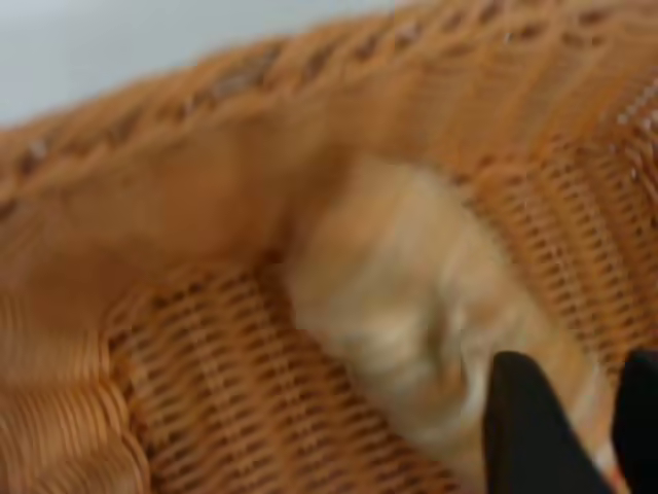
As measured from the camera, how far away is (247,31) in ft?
0.704

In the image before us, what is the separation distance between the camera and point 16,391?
171 mm

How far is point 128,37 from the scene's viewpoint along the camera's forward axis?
0.665 feet

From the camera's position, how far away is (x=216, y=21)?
0.212 m

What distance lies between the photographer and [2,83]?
0.189m

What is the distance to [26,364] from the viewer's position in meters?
0.173

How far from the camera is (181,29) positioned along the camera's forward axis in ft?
0.683

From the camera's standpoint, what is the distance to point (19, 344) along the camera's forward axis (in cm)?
17.3

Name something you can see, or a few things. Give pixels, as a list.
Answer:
- bread (411, 288)
